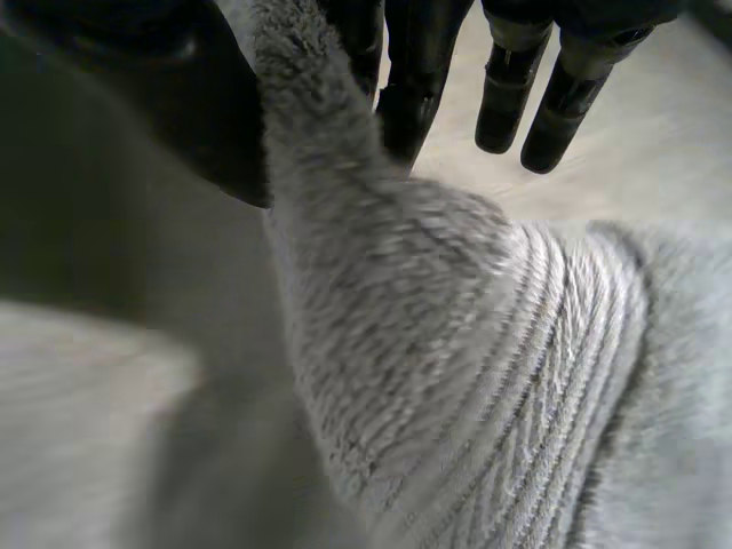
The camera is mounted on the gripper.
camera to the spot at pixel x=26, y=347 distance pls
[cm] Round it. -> About 54 cm.
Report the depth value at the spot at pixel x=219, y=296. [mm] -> About 606 mm.
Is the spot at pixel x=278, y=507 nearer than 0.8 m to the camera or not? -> Yes.
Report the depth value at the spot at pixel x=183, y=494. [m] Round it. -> About 0.50 m.
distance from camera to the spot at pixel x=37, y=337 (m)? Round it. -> About 0.54 m.
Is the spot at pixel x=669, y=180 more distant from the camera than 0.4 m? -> Yes.
